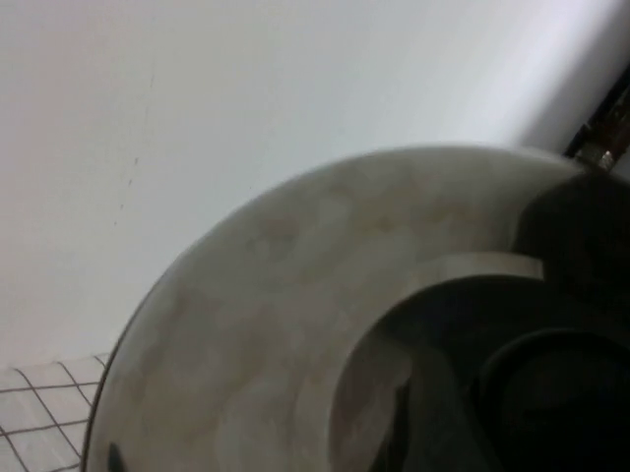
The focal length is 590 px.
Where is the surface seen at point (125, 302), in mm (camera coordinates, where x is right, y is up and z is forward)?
(-192, -60, 616)

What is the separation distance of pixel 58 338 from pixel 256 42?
33.8cm

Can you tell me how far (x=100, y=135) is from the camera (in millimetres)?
455

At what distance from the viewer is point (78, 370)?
0.622m

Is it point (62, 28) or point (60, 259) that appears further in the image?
point (60, 259)

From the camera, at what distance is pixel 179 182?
0.553 metres

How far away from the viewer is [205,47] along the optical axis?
47.4 cm

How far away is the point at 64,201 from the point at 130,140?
7.0 cm

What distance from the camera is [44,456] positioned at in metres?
0.486

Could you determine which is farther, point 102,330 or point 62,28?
point 102,330

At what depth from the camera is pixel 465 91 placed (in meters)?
0.881

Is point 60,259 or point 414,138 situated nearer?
point 60,259

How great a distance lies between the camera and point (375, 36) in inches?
24.93

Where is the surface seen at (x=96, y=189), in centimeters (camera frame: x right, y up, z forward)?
(-17.4, 4.5, 48.7)

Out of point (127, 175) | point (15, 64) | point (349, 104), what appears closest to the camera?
point (15, 64)

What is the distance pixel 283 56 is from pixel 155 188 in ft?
0.552

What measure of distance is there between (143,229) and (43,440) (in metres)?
0.199

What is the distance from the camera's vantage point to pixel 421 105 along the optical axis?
2.652 feet

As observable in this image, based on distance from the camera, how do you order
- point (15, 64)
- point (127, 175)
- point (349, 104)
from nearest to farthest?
point (15, 64) → point (127, 175) → point (349, 104)

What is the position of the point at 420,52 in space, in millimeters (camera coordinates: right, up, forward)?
(132, 231, 720)

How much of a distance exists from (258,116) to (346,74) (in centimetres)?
12.4

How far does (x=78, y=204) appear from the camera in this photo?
1.583 ft

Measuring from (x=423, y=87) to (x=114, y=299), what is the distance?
1.533 feet
